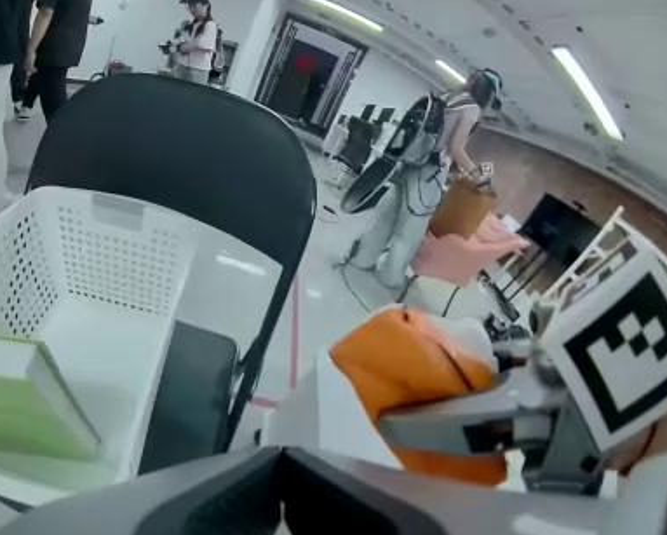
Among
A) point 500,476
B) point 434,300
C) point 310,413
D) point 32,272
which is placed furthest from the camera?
point 434,300

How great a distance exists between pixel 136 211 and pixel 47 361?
0.26m

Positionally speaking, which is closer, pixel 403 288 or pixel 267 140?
pixel 267 140

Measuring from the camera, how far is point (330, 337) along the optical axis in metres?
1.25

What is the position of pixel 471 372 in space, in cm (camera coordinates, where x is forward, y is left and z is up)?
(16.5, -9.6, -6.7)

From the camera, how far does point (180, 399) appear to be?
31.8 centimetres

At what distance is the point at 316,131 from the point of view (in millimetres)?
6144

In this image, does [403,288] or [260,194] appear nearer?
[260,194]

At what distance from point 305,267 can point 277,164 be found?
1310 mm

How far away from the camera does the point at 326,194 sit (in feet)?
10.58

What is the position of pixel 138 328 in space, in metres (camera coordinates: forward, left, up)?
(0.356, 0.327, -0.095)

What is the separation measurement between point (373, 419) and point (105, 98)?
502 mm

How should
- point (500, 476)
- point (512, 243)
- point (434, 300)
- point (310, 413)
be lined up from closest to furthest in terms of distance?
point (500, 476)
point (310, 413)
point (512, 243)
point (434, 300)

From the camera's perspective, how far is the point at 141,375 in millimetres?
303

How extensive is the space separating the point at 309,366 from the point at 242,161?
88.9 centimetres

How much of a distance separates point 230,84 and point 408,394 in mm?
4257

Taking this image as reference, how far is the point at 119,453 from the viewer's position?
20.6 cm

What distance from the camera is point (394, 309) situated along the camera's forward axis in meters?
0.18

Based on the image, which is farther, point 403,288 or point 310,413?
point 403,288

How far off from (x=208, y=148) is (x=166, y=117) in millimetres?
77

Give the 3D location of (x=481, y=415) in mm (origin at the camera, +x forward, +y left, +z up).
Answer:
(125, -85, -76)

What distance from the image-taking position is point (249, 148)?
0.34 meters

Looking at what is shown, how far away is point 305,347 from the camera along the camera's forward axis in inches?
43.63
